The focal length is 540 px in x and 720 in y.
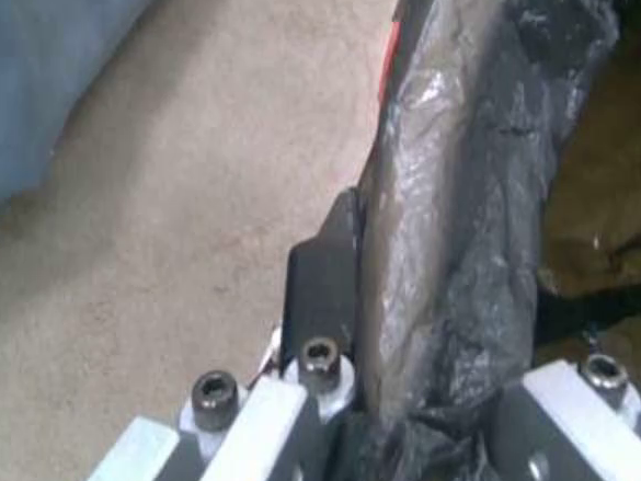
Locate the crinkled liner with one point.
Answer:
(481, 95)

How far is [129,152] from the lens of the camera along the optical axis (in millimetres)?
515

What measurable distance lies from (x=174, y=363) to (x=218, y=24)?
332 millimetres

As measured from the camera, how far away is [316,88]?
0.62 metres

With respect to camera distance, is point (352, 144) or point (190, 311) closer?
point (190, 311)

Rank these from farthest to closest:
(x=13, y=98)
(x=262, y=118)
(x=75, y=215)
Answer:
1. (x=262, y=118)
2. (x=75, y=215)
3. (x=13, y=98)

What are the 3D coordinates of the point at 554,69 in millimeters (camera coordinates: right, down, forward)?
(57, -31, 130)

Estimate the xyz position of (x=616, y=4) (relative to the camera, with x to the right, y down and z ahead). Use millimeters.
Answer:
(76, -45, 136)

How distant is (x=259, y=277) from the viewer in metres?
0.49

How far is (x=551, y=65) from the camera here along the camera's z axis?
0.425 ft

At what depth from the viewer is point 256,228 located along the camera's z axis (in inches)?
20.09

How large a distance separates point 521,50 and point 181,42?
0.54 metres

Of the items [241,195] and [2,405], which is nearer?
[2,405]

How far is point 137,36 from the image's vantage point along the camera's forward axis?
0.59 m

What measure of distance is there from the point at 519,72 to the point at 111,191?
436mm

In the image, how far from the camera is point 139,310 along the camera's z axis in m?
0.44

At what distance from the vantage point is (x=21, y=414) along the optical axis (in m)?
0.39

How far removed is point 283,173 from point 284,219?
1.80 inches
